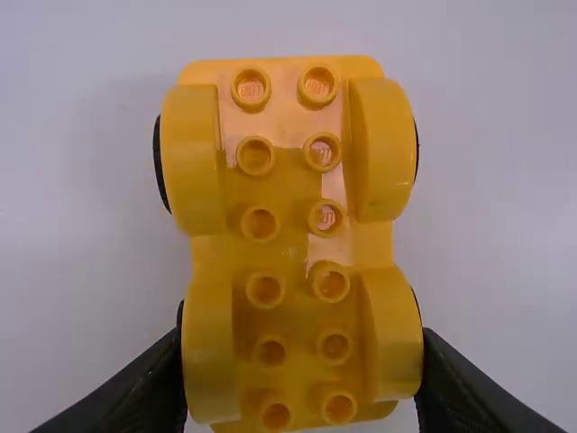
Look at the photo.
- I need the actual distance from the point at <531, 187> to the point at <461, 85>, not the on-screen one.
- ~1.8in
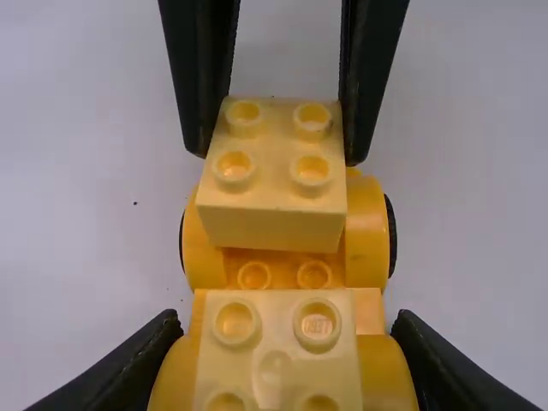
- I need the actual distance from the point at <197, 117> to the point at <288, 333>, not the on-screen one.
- ~2.0in
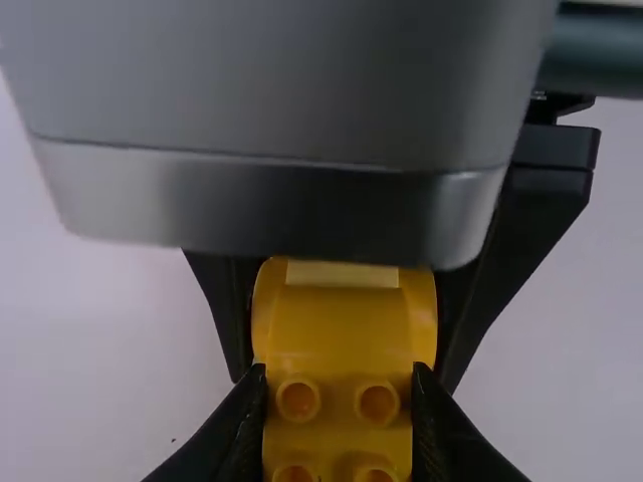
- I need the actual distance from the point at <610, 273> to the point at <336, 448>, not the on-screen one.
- ~4.9in
